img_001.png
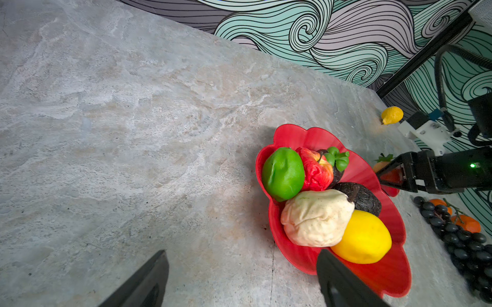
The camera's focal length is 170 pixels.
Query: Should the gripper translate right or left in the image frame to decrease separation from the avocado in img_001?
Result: Right.
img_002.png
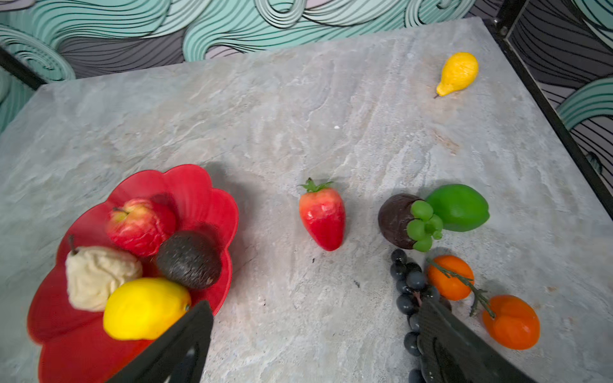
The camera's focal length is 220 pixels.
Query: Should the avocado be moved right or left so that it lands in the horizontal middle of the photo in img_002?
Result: Right.
